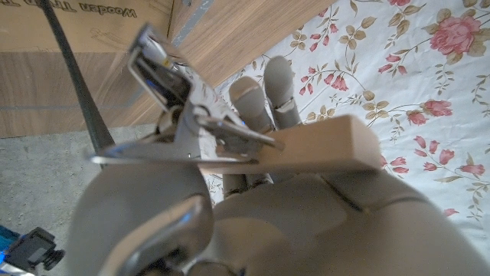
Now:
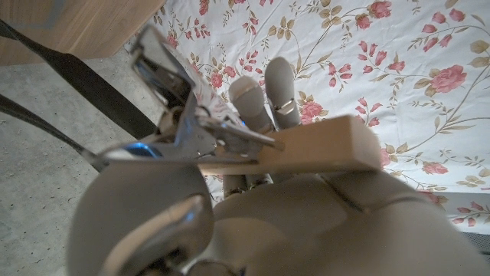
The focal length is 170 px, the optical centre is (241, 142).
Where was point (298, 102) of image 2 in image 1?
hidden
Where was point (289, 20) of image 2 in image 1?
[329, 108]
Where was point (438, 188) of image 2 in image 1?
out of view
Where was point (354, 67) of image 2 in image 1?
[410, 161]
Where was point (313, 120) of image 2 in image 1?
hidden
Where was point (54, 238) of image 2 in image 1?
out of view
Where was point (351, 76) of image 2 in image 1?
[408, 171]
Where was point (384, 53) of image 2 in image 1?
[451, 152]
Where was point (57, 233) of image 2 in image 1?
out of view
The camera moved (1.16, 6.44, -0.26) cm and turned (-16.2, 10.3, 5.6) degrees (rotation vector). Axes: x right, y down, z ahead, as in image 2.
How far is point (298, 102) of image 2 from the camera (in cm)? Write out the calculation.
In image 1: hidden, so can't triangulate
Depth: about 52.0 cm
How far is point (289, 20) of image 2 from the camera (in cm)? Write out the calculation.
In image 1: (329, 108)
Lens distortion: small, but non-square pixels can throw off triangulation
Depth: about 44.2 cm
